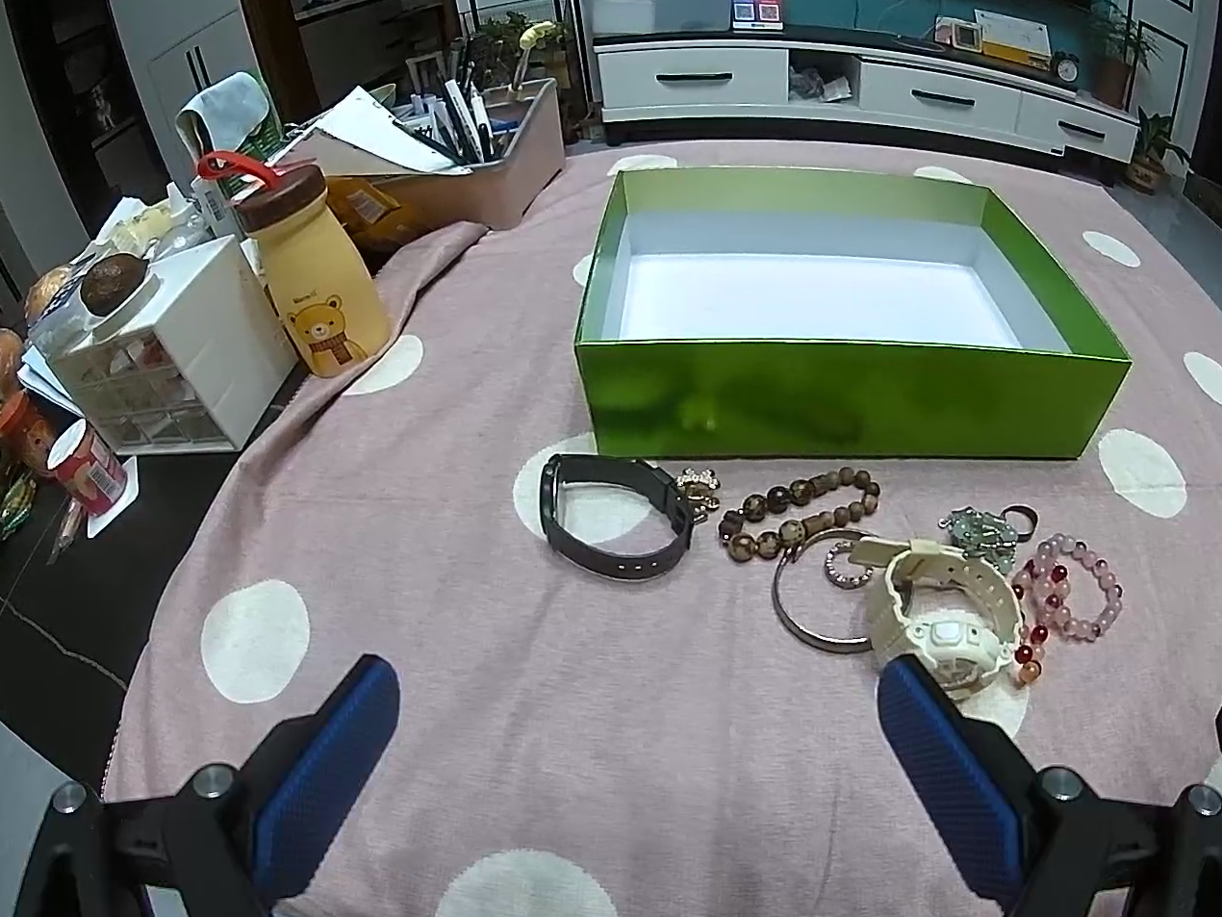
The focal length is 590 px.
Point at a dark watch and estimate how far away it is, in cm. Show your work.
Location: (649, 481)
Endpoints: (539, 509), (692, 526)
Apparent size = √((692 − 539)² + (526 − 509)²) = 154 px
True size ≈ 6.9 cm
Distance from the camera = focal length × true size ÷ apparent size = 590 × 6.9 ÷ 154 = 26.4 cm
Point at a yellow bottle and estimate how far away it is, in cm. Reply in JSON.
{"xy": [334, 316], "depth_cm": 34.2}
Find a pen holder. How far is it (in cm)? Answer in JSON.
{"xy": [499, 190], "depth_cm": 45.0}
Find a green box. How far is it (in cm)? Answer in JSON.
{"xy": [724, 277], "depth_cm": 39.0}
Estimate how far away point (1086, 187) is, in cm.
51.6
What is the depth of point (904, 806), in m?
0.180
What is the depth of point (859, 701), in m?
0.209
